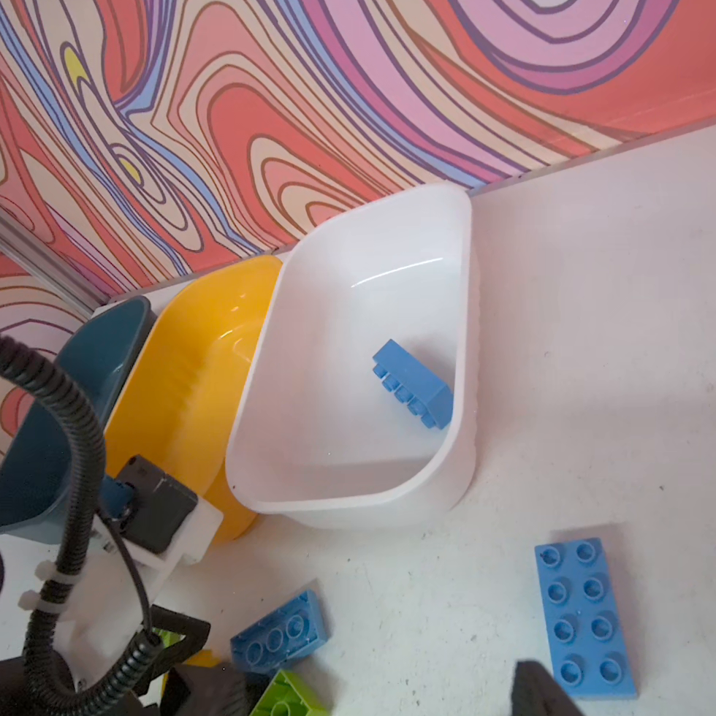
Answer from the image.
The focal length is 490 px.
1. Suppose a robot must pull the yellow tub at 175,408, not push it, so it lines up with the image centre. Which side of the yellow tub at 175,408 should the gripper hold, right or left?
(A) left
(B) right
(B)
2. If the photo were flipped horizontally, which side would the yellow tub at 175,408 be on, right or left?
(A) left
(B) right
(B)
